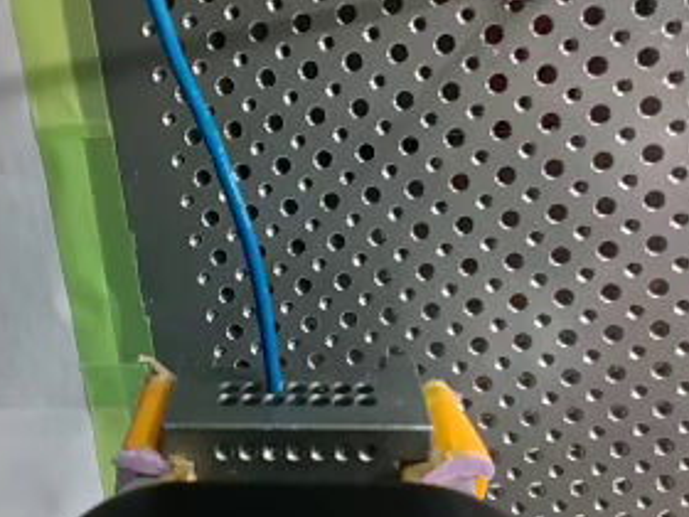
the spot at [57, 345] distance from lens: 39 centimetres
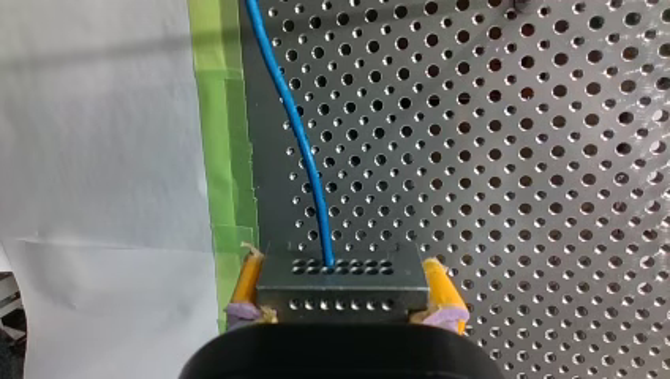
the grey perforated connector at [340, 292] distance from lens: 11 centimetres
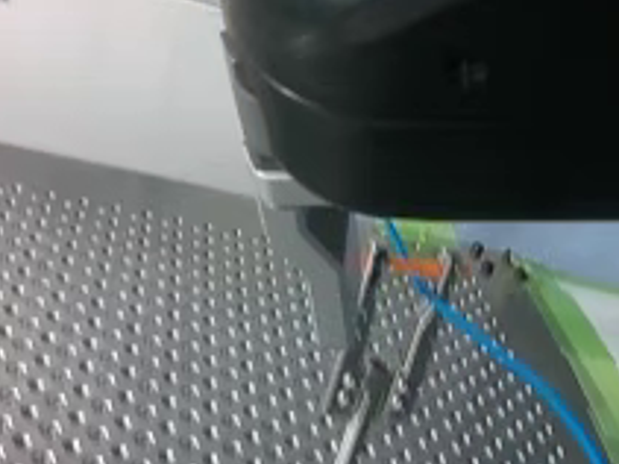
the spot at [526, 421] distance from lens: 52 centimetres
